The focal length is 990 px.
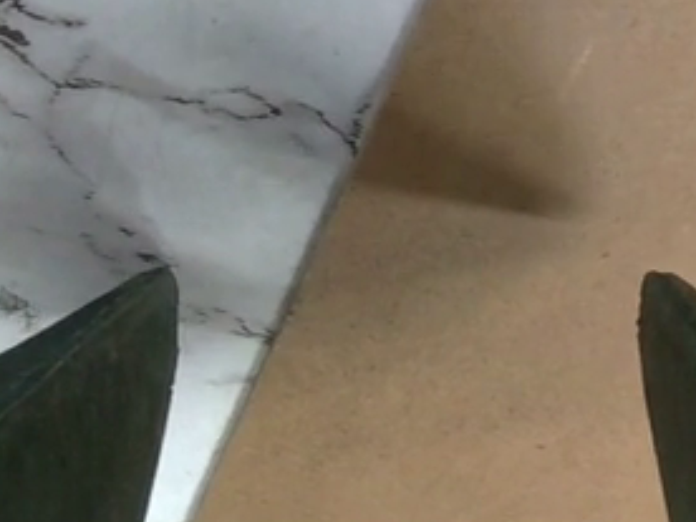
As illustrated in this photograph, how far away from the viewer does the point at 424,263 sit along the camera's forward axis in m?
0.161

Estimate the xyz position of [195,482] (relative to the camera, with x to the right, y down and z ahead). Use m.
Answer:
(-0.026, 0.039, 0.183)

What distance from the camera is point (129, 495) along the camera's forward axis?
5.24 inches

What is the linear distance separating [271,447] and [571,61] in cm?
8.6

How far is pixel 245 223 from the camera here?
150mm

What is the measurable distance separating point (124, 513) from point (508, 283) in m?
0.071

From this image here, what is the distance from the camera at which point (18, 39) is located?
12.6 centimetres

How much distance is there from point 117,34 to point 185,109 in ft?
0.046

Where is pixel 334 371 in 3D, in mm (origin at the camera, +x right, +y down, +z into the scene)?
(-2, 19, 172)

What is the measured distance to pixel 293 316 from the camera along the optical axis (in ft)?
0.536

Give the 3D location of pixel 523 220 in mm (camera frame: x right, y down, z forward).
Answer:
(29, -7, 159)

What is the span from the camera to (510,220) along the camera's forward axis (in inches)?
6.26

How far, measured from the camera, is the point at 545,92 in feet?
0.475

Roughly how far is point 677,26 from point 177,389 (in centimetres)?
9.8

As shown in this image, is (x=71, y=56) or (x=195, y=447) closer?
(x=71, y=56)

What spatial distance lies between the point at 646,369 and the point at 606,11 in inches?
2.06

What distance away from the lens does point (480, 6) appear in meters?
0.134

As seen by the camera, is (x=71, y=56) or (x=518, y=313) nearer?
(x=71, y=56)

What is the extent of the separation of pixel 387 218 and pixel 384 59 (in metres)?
0.028

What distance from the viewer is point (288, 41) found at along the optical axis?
13.3 centimetres
